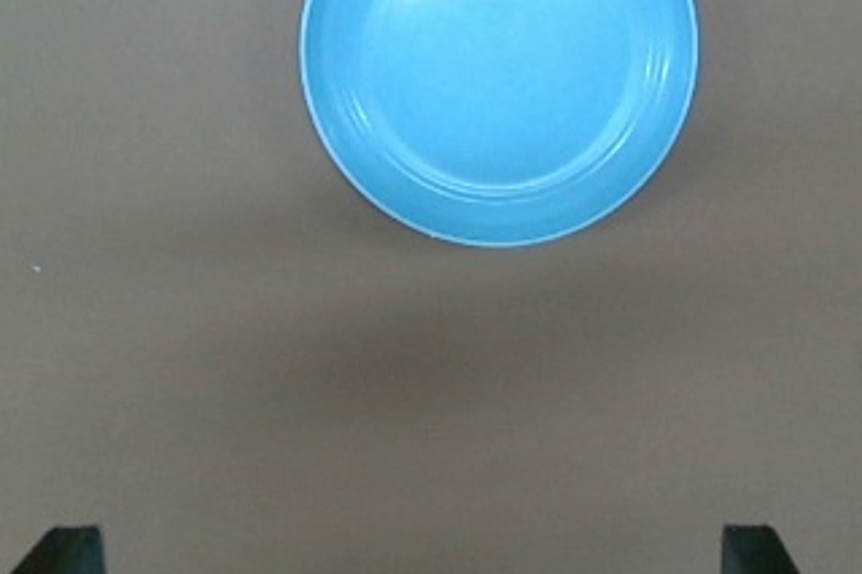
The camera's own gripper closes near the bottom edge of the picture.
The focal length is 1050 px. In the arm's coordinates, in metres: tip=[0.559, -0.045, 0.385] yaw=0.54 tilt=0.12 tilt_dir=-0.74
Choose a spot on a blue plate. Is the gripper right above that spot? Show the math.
Blue plate: at (499, 49)
Spot straight below the gripper: (436, 127)
Gap right in the image ≈ 0.034 m
Gap up in the image ≈ 0.039 m
Image right, in the arm's axes = (cos(yaw), sin(yaw)) = (cos(0.54), sin(0.54)) = (0.858, 0.514)
Image up, in the arm's axes = (-sin(yaw), cos(yaw)) = (-0.514, 0.858)
Move = gap right * image right + gap up * image up = 0.034 * (0.858, 0.514) + 0.039 * (-0.514, 0.858) = (0.009, 0.051) m
Target = tip + move = (0.559, -0.045) + (0.009, 0.051) = (0.568, 0.006) m
Distance to move = sqrt(0.009^2 + 0.051^2) = 0.052 m
Lined up (within 0.02 m)? 0.052 >= 0.02, so no
